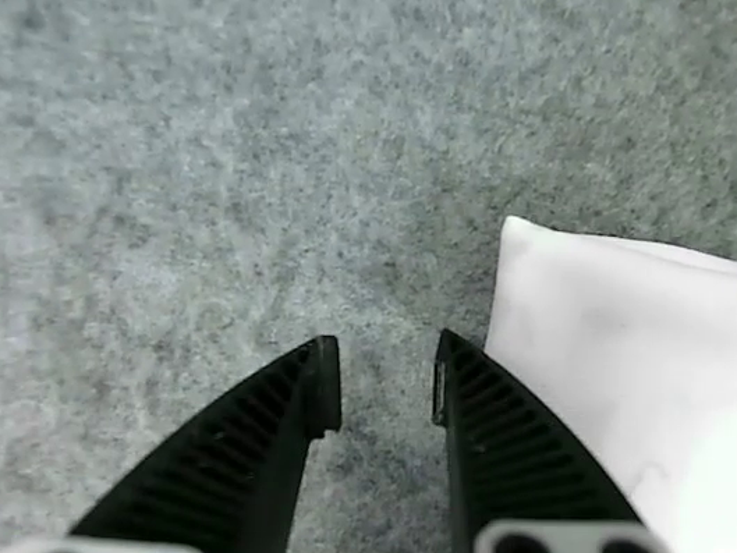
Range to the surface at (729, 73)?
126 millimeters
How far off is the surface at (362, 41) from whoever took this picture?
119 millimeters
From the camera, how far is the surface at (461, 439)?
98 millimeters
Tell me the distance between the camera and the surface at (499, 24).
120 millimeters
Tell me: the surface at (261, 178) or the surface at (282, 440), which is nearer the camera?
The surface at (282, 440)
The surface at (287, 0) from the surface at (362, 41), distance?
16 millimeters
